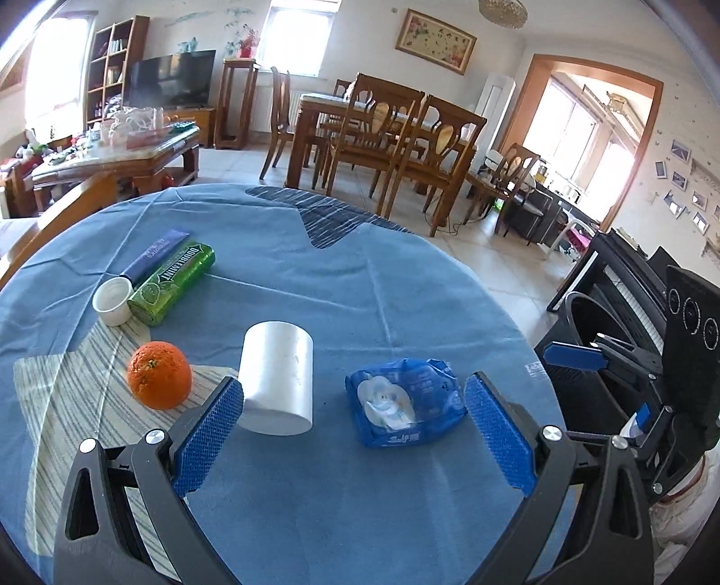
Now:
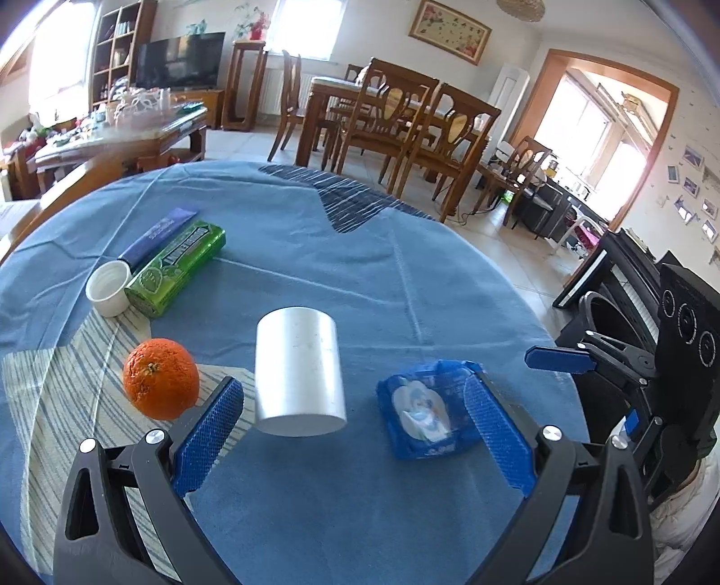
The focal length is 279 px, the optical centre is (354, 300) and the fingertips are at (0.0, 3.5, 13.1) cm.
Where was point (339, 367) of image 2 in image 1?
[311, 373]
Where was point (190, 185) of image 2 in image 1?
[183, 208]
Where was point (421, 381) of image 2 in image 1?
[385, 376]
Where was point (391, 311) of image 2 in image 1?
[363, 317]
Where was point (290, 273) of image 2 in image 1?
[272, 286]
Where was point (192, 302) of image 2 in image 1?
[186, 312]
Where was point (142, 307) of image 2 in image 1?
[143, 316]
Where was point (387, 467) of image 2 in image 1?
[355, 454]
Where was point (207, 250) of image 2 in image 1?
[198, 267]
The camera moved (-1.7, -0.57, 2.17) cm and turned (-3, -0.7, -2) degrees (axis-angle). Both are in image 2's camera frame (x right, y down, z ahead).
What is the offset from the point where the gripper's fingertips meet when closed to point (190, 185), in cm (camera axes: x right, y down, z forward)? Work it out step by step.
Match in image 1: (183, 208)
Lens distortion: too large to triangulate
Depth ≈ 23.0 cm
Right of the camera ≈ -16.8 cm
Down from the camera ≈ -11.8 cm
From the fingertips = (right, down, depth) - fingertips = (-16.8, -11.8, 23.0) - (0.0, 3.5, 13.1) = (-16.8, -15.3, 9.9) cm
If I closed now, would that point be between the fingertips? no
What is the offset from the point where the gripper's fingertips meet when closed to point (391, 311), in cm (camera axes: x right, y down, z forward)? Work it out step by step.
Match in image 1: (363, 317)
Lens distortion: small
Without the rotation = (363, 317) rotated by (3, 0.7, 2) degrees = (366, 303)
Parallax in x = 366 - 391 = -25 px
Pixels from centre = 366 - 354 = 12 px
Depth = (focal length * move right - pixels from centre * move ahead) / parallax = (279 * (-1.7) - 12 * 2.17) / (-25) = (-474.3 - 26.04) / (-25) = -500.34 / (-25) = 20.0 cm
Right of the camera = (x - centre x) * depth / focal length = (391 - 354) * 20.0 / 279 = 2.7 cm
Down from the camera = (y - centre y) * depth / focal length = (311 - 300) * 20.0 / 279 = 0.8 cm
From the fingertips = (right, down, depth) - fingertips = (2.7, 0.8, 20.0) - (0.0, 3.5, 13.1) = (2.7, -2.7, 6.9) cm
If I closed now, would that point be between the fingertips? no
